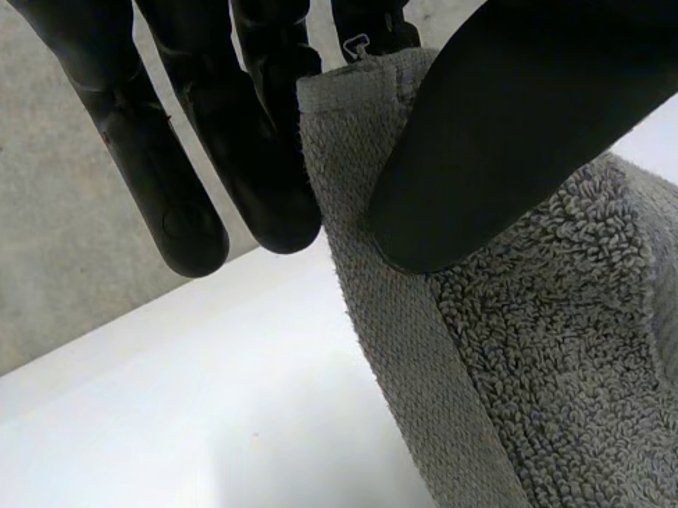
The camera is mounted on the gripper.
What's the camera's distance to the surface at (217, 440) in centimeters?
=> 32.6 centimeters
What's the camera's distance to the surface at (34, 379) in centimeters?
=> 55.7 centimeters
What's the camera's distance to the surface at (34, 186) in centimeters?
=> 58.9 centimeters
What's the camera's distance to the surface at (267, 264) in centimeters?
=> 59.3 centimeters
What's the camera's distance to the surface at (122, 296) in centimeters?
=> 64.0 centimeters
